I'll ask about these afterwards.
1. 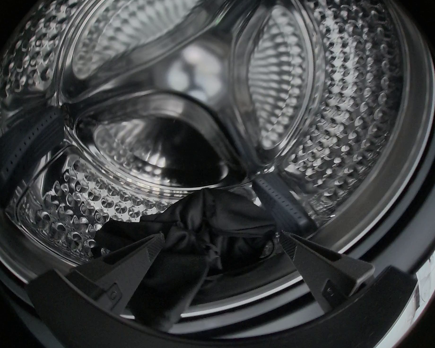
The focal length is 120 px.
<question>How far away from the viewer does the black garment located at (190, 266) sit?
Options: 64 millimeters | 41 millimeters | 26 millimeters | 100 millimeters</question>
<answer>100 millimeters</answer>
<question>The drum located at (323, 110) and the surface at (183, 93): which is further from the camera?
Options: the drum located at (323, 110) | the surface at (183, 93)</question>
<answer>the drum located at (323, 110)</answer>
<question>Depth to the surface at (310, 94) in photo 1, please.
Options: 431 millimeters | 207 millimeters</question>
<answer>207 millimeters</answer>
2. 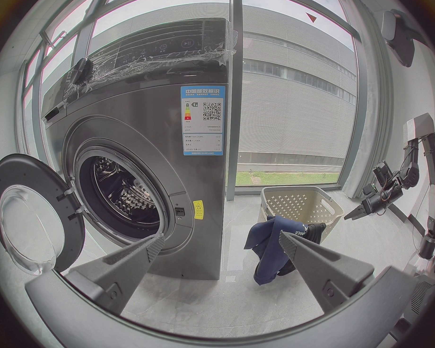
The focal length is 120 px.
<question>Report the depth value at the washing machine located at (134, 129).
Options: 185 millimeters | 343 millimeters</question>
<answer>185 millimeters</answer>
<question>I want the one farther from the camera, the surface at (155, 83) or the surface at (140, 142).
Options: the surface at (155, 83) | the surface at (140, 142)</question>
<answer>the surface at (140, 142)</answer>
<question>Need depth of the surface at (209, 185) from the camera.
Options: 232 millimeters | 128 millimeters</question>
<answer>232 millimeters</answer>
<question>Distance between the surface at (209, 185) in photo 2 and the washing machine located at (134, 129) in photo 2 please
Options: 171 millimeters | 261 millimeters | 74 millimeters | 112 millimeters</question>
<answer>171 millimeters</answer>
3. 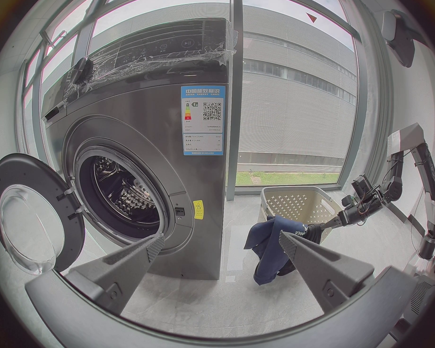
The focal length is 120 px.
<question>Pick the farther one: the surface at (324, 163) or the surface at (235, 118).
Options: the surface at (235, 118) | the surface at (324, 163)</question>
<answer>the surface at (324, 163)</answer>
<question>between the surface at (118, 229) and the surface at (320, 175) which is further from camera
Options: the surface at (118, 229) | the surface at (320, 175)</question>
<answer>the surface at (320, 175)</answer>
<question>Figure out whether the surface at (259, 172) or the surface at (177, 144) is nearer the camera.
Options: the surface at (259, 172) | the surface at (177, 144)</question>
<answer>the surface at (177, 144)</answer>
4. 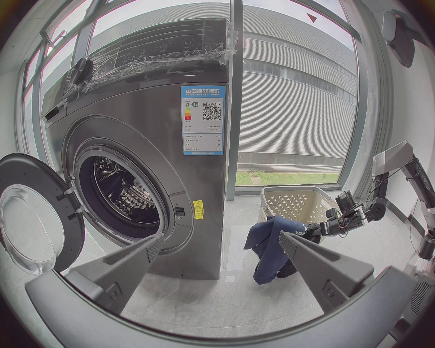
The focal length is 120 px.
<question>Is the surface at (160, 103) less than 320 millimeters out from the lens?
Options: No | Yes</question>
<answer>Yes</answer>
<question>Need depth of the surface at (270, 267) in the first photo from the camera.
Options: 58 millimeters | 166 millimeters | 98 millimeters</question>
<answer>98 millimeters</answer>
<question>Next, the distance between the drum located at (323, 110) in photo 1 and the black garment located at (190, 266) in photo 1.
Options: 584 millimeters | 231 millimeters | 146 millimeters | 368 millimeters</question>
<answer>368 millimeters</answer>
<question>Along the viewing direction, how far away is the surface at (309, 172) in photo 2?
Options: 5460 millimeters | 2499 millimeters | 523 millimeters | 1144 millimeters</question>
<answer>1144 millimeters</answer>
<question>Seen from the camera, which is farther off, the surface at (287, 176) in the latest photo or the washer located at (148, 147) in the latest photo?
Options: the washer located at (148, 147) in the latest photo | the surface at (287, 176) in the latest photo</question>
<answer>the surface at (287, 176) in the latest photo</answer>
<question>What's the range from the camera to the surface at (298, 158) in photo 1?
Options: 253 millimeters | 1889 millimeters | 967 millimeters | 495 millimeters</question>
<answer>253 millimeters</answer>
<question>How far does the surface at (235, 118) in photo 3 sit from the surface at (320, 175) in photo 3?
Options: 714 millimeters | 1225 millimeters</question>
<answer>1225 millimeters</answer>
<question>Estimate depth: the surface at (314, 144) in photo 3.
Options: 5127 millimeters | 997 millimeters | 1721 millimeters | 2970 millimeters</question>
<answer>997 millimeters</answer>
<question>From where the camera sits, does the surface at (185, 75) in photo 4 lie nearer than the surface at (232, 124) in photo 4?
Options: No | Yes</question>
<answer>Yes</answer>
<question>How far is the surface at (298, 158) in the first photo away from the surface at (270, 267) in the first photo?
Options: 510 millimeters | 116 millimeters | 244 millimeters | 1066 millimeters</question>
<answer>244 millimeters</answer>
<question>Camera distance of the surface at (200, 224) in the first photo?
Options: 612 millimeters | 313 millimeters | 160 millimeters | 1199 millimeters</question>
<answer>160 millimeters</answer>
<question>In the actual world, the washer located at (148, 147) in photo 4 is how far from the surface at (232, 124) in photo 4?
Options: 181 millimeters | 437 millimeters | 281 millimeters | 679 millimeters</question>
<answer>679 millimeters</answer>
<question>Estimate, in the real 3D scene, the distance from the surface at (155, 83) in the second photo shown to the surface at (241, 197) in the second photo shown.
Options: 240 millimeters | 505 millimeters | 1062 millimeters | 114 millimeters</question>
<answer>1062 millimeters</answer>
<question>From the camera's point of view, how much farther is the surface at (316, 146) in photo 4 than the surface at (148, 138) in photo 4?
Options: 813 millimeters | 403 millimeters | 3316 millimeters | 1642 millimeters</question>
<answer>813 millimeters</answer>
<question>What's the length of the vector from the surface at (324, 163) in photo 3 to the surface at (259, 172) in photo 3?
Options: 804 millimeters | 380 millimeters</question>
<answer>804 millimeters</answer>
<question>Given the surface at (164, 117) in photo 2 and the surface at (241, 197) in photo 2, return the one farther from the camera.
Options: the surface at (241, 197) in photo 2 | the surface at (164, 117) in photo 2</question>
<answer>the surface at (241, 197) in photo 2</answer>
